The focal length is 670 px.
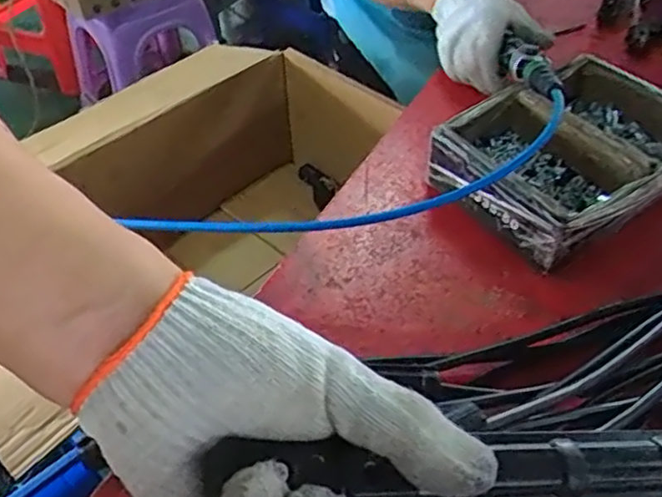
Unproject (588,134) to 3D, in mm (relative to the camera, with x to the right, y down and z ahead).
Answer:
(257, -114, 671)

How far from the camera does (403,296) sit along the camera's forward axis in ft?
2.02

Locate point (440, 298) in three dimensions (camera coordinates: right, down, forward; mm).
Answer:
(99, 46, 610)

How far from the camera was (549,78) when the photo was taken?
0.69m

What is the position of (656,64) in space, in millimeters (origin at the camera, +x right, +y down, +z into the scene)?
(412, -232, 851)

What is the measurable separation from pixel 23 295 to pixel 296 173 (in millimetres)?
946

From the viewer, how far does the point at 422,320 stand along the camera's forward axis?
1.984 feet

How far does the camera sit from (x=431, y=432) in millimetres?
234

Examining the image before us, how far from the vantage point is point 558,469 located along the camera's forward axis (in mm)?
274

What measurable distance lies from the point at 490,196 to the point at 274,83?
58.1cm

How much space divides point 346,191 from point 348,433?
491 mm

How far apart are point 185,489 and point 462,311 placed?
400 millimetres

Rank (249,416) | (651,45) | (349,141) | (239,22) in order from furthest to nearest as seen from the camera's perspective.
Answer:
1. (239,22)
2. (349,141)
3. (651,45)
4. (249,416)

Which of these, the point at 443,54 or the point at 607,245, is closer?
the point at 607,245

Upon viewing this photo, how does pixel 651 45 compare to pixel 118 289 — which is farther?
pixel 651 45

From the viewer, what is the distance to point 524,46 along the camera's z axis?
2.500 ft

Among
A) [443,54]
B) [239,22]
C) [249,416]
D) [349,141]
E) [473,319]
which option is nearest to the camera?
[249,416]

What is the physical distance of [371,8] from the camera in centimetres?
102.9

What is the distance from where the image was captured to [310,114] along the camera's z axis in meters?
1.10

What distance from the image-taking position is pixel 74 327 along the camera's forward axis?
9.51 inches

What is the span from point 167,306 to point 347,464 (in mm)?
87

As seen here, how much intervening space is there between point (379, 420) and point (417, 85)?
841 mm

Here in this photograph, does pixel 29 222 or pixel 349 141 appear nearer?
pixel 29 222
